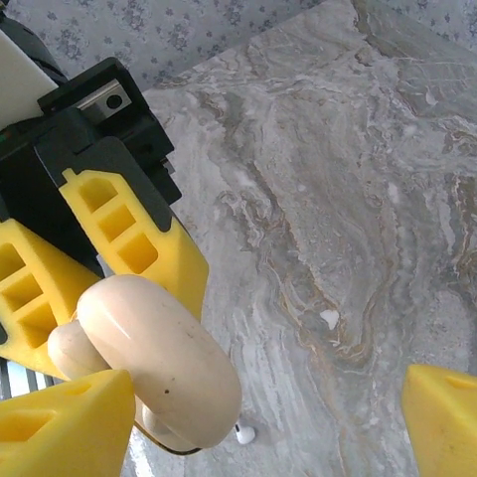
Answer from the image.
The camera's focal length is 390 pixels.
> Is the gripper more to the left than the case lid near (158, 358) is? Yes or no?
no
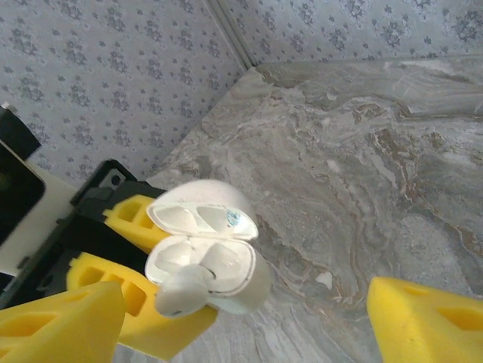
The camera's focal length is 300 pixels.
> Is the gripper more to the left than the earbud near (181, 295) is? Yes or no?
no
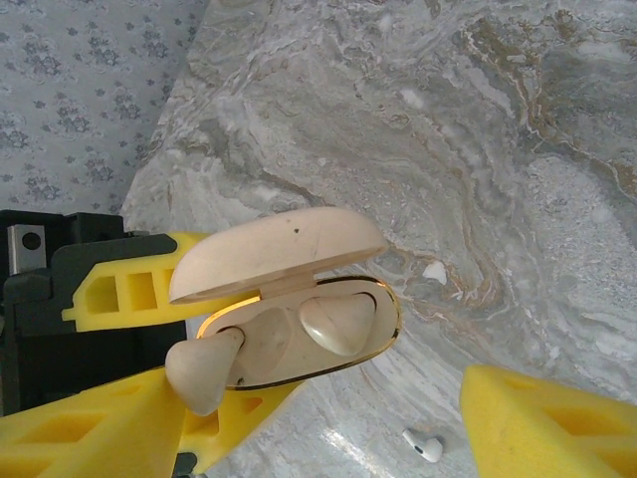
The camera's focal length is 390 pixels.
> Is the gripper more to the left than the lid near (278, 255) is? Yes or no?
no
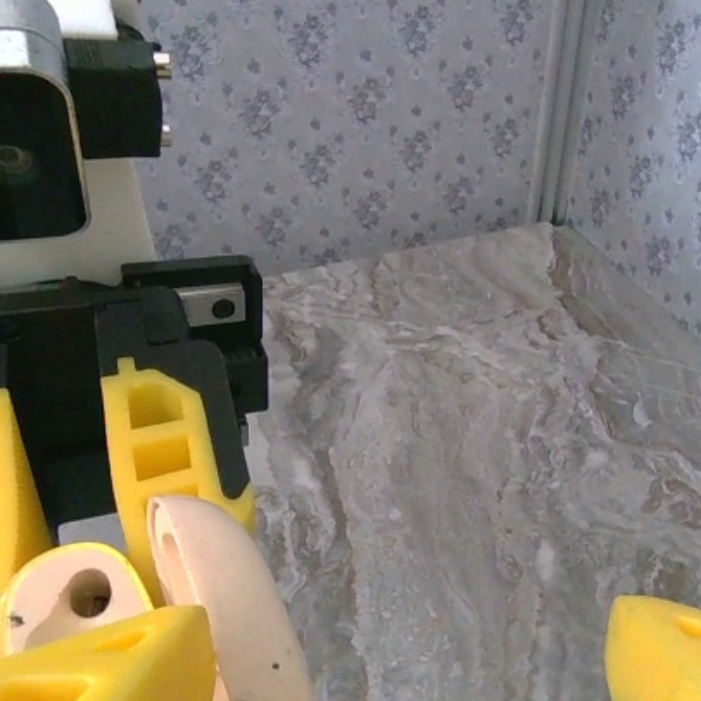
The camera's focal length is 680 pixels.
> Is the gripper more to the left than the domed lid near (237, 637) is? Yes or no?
no
